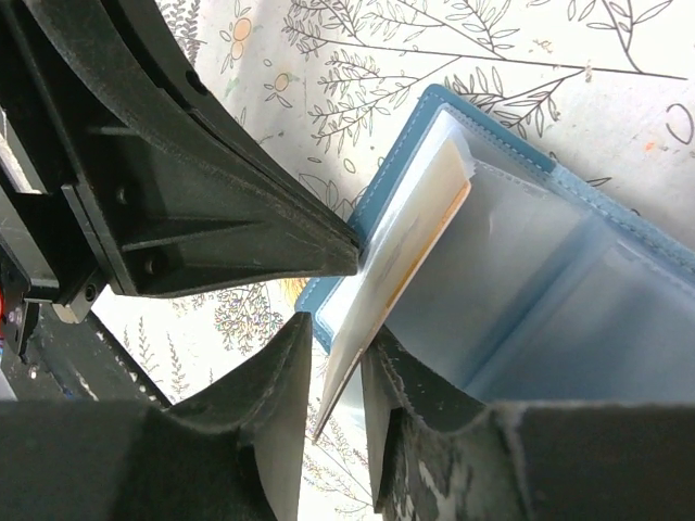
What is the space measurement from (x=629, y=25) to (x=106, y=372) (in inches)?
12.52

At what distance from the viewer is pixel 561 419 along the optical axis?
33mm

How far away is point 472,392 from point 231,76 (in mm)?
183

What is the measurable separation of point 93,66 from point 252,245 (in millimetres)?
72

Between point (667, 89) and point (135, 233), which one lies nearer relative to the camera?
point (667, 89)

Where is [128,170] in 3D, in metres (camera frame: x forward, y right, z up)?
(0.145, -0.069, 0.028)

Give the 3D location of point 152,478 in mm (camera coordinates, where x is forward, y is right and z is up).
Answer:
(34, -14, -16)

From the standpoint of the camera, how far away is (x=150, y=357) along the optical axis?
26.9 cm

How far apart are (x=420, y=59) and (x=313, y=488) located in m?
0.171

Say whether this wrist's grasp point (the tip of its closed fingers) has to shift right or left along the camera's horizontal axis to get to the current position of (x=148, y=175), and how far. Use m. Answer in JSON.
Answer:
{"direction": "left", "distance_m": 0.059}

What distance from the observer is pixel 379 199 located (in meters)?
0.173

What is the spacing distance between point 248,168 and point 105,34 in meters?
0.051

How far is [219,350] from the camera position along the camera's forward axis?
23.0 centimetres

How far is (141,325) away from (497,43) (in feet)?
0.778

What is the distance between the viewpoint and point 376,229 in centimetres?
17.2

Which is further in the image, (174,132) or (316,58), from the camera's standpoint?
(316,58)

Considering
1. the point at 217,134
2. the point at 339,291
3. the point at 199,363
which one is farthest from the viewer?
the point at 199,363

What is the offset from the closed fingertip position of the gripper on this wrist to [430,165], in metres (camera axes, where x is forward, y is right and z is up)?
(0.004, 0.031, 0.051)

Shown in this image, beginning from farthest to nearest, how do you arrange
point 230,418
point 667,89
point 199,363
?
point 199,363
point 667,89
point 230,418

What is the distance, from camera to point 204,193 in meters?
0.149

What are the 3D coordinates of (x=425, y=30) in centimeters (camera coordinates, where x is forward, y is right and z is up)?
(16.5, 2.7, 8.1)

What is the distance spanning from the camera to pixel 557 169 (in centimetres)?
13.6

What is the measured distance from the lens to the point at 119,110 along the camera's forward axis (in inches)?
4.67

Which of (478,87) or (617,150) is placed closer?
(617,150)

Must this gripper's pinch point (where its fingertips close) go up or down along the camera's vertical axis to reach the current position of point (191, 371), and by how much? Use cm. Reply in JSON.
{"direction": "down", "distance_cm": 3.9}

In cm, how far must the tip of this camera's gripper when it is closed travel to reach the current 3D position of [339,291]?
3.5

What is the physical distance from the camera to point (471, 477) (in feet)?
0.128
